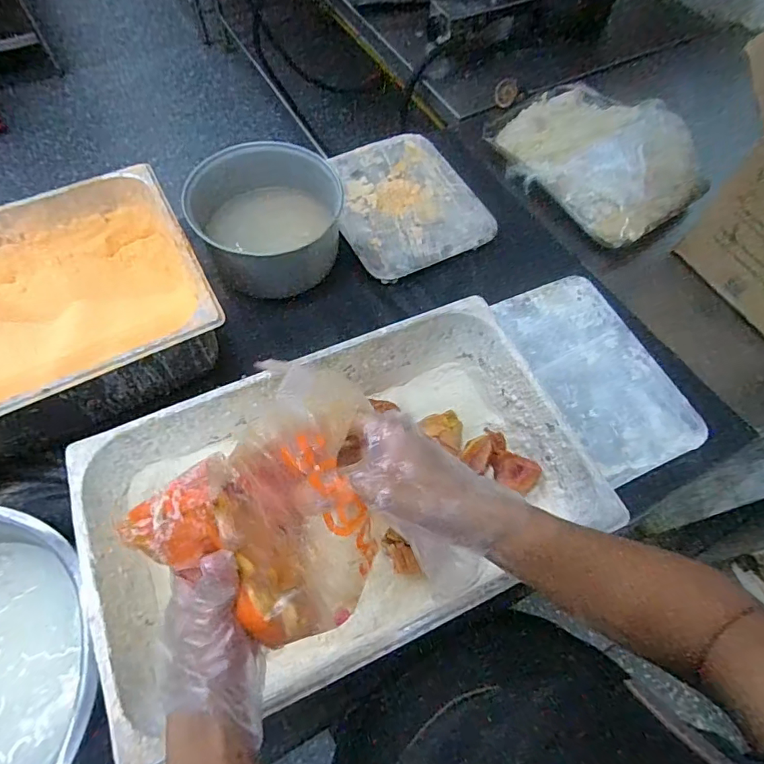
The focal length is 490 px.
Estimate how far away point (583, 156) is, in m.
0.823
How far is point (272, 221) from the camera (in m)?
0.718
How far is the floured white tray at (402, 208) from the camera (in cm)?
87.3
